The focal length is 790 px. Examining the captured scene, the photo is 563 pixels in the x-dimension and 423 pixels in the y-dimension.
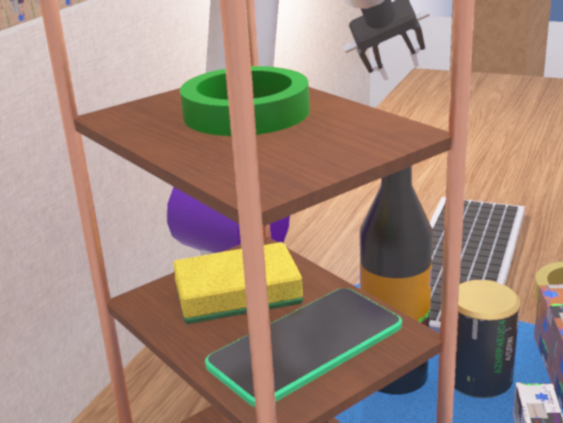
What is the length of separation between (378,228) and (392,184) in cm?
4.7

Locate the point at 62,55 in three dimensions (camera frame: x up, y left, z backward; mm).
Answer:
(122, 172, -621)

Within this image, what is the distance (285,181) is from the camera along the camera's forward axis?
1.681 ft

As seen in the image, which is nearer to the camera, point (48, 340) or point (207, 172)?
point (207, 172)

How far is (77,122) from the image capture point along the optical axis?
640 millimetres

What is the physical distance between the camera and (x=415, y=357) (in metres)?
0.629

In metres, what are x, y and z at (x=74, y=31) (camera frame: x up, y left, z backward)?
(0.218, 0.251, -0.961)

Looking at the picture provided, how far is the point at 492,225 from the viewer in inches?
46.46

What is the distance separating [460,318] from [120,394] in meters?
0.355

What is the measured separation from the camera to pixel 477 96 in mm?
1754

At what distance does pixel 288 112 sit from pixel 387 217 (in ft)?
0.774

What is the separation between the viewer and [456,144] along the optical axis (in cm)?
56.6

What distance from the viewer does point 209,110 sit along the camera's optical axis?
587 millimetres

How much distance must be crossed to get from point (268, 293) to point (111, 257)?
0.463 meters

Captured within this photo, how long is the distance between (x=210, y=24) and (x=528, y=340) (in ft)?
1.720

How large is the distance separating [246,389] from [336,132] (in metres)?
0.203

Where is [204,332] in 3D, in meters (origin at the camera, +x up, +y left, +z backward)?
(-0.103, 0.066, -0.676)

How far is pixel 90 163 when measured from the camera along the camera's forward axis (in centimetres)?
102.5

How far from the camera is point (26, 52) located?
0.892 metres
